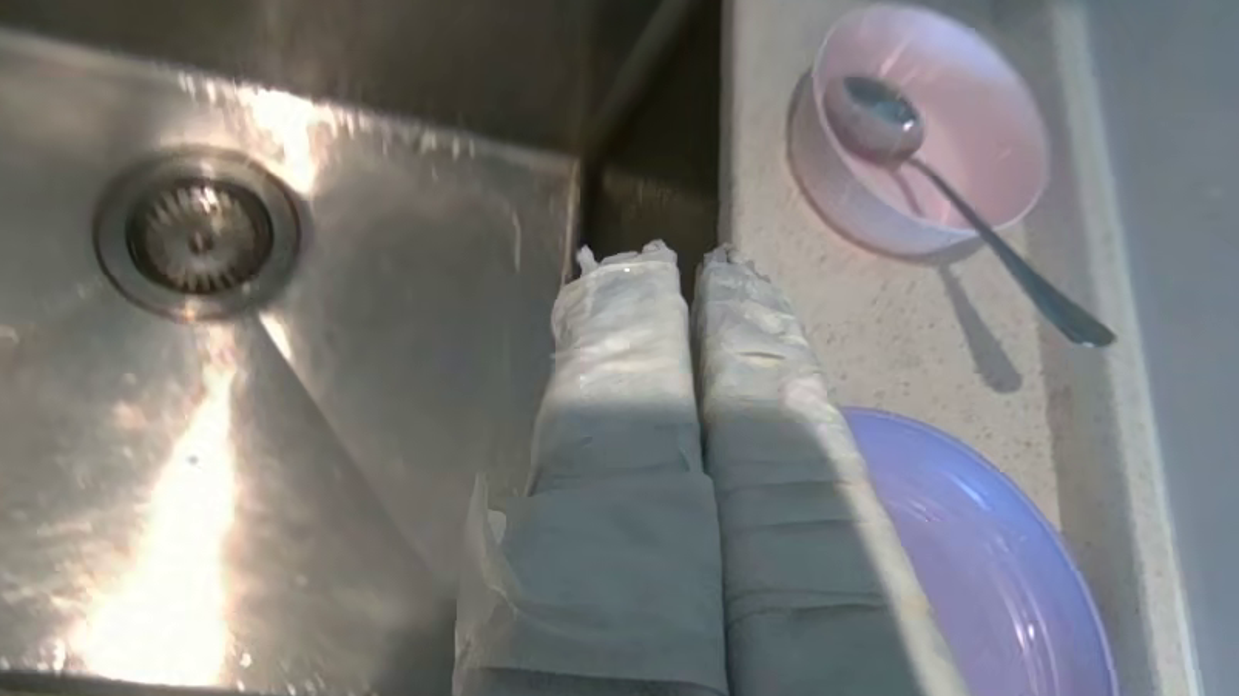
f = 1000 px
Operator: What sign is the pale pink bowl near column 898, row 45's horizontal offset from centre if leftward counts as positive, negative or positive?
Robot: Negative.
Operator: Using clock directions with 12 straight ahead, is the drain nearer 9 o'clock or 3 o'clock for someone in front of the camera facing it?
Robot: 3 o'clock.
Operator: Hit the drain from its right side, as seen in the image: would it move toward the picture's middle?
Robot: No.
